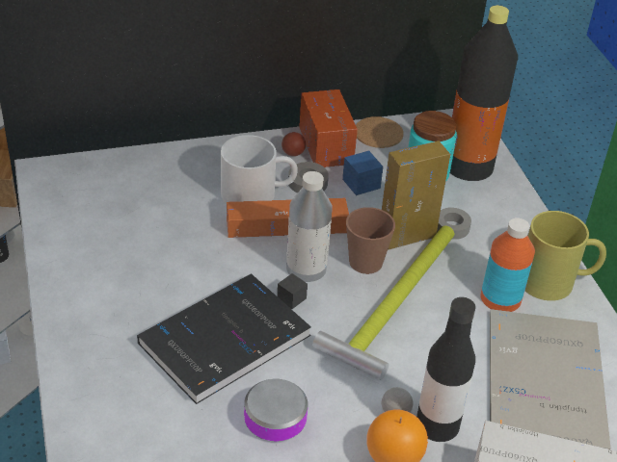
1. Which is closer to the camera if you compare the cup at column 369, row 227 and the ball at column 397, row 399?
The ball.
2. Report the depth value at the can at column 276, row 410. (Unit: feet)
4.6 feet.
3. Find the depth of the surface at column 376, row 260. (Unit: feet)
5.4 feet.
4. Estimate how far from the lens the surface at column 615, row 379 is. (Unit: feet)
5.0 feet.
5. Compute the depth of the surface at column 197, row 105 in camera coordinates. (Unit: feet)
6.3 feet.
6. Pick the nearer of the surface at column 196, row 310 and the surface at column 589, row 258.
The surface at column 196, row 310.
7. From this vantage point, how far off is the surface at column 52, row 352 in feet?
4.9 feet.
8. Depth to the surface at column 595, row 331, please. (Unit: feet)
5.2 feet.
